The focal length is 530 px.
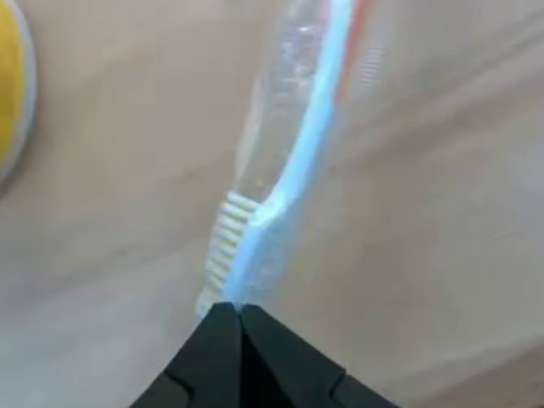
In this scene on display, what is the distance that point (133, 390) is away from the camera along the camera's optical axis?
7.21 inches

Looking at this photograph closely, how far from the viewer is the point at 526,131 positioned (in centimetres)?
17.2

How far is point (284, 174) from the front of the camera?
0.574 ft

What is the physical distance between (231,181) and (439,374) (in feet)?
0.296

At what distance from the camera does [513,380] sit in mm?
170

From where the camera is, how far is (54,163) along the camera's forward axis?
0.187 metres

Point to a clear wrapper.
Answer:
(284,149)

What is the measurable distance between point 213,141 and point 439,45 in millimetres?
76

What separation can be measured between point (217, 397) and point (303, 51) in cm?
13.7

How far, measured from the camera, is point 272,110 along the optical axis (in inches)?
7.09

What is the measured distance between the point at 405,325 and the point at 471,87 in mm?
75

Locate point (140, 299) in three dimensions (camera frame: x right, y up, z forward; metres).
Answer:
(-0.047, -0.034, 0.184)

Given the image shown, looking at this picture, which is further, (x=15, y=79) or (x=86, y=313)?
(x=86, y=313)

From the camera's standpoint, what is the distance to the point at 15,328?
7.43 inches

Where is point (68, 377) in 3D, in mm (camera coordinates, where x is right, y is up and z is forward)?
(-76, -65, 186)

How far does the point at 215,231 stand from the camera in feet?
0.585
